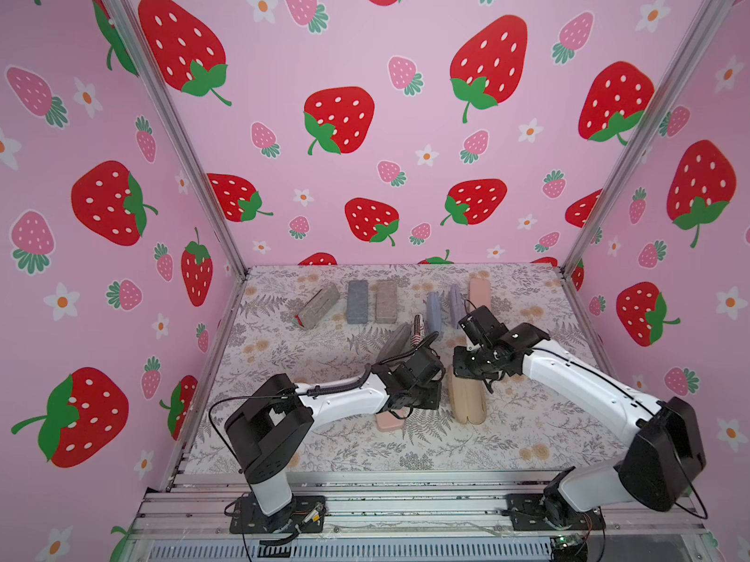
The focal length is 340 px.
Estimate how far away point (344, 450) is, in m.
0.844
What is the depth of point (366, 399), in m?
0.570
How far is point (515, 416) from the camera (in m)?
0.897
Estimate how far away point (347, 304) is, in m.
1.103
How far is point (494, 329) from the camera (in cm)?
65.4
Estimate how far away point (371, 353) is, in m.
1.021
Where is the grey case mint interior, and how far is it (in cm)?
(386, 303), 110.5 cm
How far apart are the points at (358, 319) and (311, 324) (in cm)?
14.3
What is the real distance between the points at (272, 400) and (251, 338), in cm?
63.4
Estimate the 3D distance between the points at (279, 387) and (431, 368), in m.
0.310
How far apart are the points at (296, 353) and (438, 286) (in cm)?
52.3
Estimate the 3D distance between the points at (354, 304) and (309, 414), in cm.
65.1
